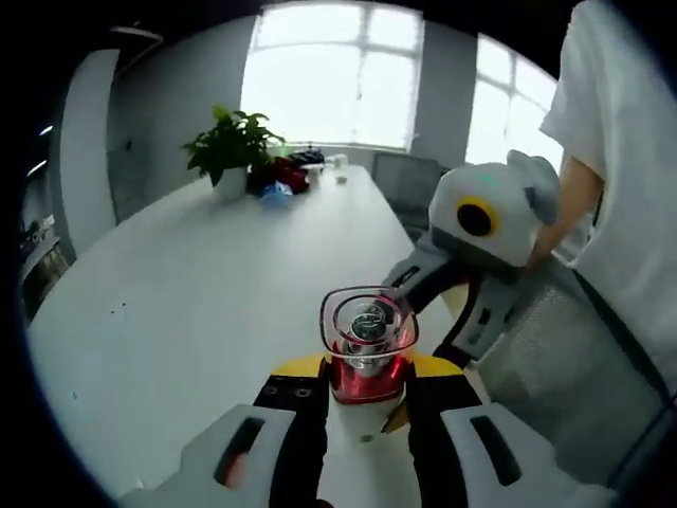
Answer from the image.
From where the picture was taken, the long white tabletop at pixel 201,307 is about 11in away.
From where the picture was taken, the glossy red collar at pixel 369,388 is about 4in away.
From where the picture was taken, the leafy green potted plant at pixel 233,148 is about 23in away.
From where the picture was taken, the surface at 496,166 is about 5in away.
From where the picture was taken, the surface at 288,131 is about 73in away.
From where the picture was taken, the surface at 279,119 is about 69in away.
